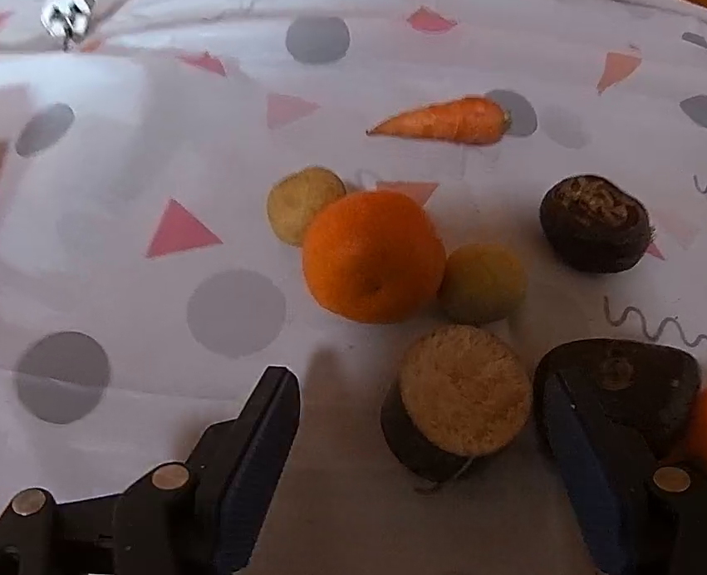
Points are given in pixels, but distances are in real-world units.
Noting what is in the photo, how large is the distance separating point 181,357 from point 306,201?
6.1cm

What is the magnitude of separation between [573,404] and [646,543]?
0.039 meters

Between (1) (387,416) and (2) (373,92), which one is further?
(2) (373,92)

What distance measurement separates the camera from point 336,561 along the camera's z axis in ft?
0.375

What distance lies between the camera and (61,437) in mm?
121

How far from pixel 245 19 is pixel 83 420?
208 millimetres

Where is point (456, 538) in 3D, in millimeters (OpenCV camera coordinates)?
(25, 66, 120)

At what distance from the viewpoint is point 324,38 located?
8.75 inches

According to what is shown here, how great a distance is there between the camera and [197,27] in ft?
0.759

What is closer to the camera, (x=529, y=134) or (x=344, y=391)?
(x=344, y=391)

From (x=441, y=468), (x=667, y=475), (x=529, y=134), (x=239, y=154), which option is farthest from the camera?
(x=529, y=134)

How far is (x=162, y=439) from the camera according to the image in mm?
127

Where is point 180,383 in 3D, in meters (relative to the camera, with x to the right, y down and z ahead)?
(-0.049, 0.027, 0.137)

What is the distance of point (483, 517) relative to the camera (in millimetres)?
124

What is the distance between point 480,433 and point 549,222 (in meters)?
0.097

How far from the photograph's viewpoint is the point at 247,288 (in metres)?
0.159

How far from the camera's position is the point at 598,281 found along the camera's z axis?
17.6 centimetres

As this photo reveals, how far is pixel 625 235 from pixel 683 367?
62 millimetres

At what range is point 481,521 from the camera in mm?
123

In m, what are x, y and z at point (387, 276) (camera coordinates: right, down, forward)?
(0.009, -0.003, 0.138)

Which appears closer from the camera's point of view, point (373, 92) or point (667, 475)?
point (667, 475)

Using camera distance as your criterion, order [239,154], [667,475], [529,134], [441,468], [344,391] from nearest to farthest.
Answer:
1. [667,475]
2. [441,468]
3. [344,391]
4. [239,154]
5. [529,134]

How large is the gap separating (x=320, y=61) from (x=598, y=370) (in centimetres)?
18.5
